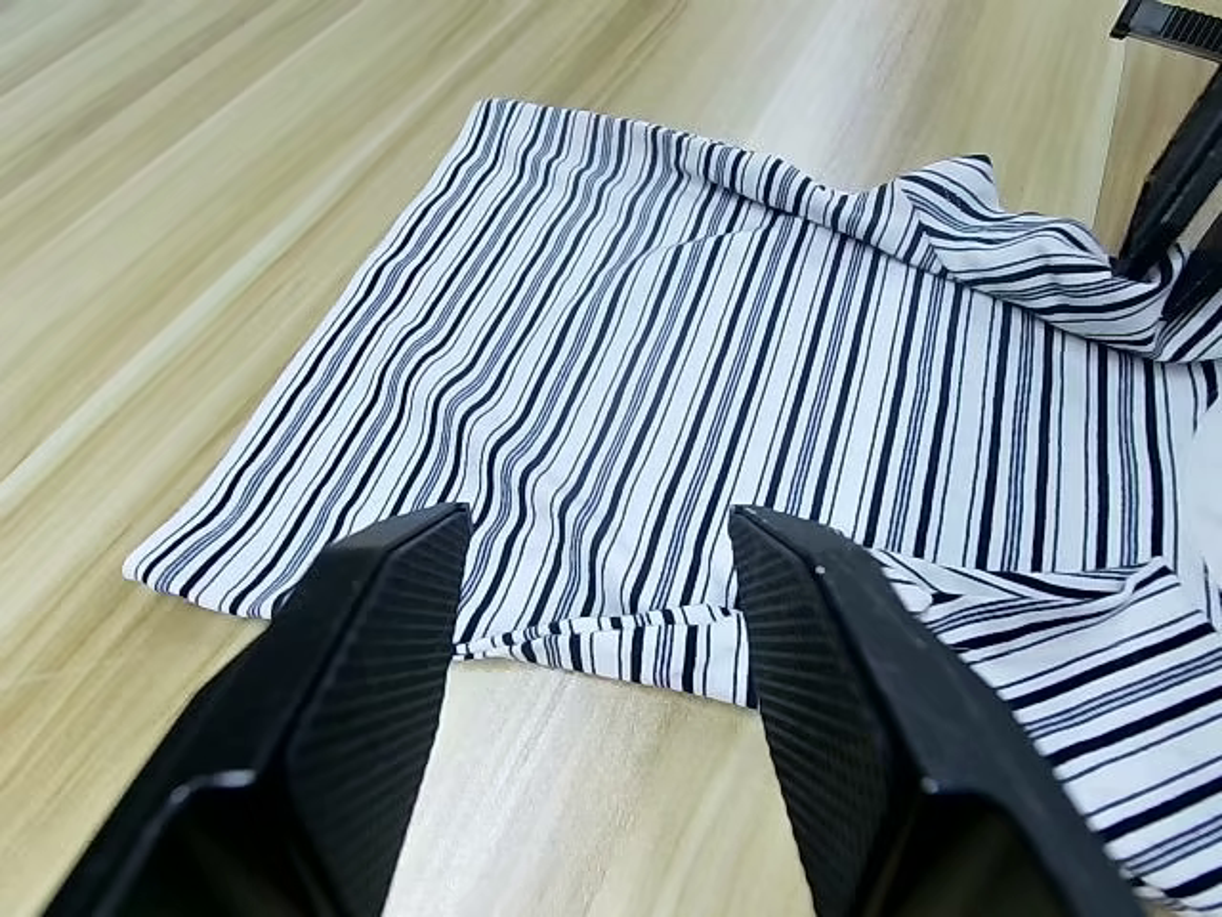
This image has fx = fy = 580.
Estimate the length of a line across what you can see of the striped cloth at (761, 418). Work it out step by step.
Physical span ~ 35.6 cm
Opposite edges: (292, 361), (1177, 469)
Span in the image = sqrt((1177 - 292)**2 + (469 - 361)**2) = 892 px
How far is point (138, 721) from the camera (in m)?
0.192
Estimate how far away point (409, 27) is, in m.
0.401
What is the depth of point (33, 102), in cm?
39.6
